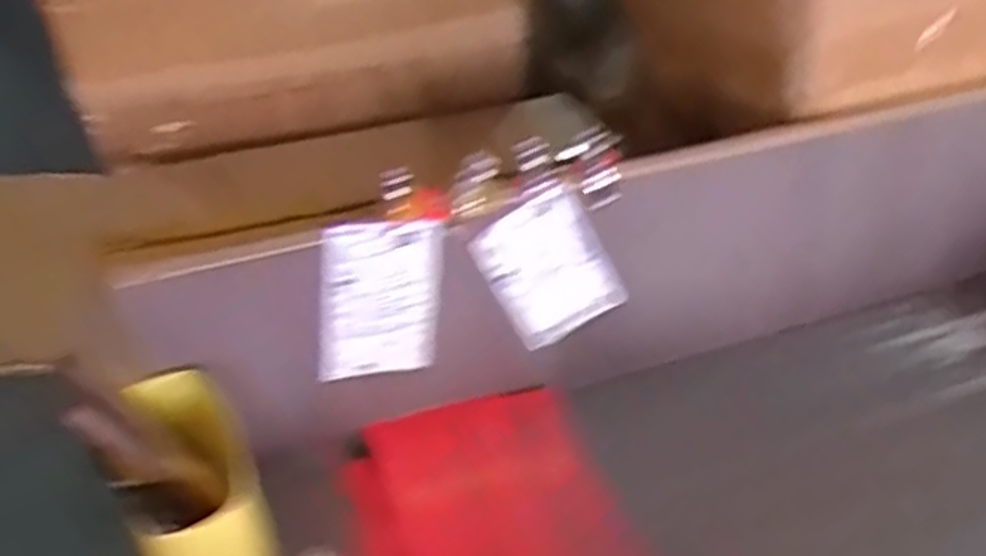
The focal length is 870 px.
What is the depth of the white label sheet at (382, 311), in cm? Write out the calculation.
Endpoints: (382, 221), (382, 373)
Real size ≈ 11.2 cm
Apparent size = 373 − 221 = 152 px
Distance from the camera = focal length × real size ÷ apparent size = 870 × 11.2 ÷ 152 = 64.1 cm
